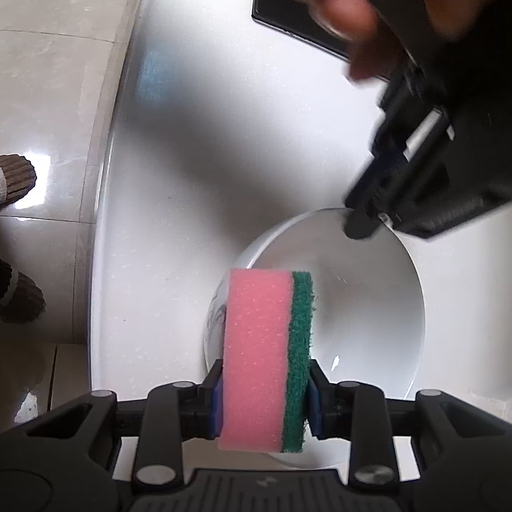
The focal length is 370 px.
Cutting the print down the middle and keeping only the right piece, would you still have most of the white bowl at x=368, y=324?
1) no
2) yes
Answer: 2)
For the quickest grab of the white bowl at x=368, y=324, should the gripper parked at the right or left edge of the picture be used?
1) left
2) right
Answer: 2)
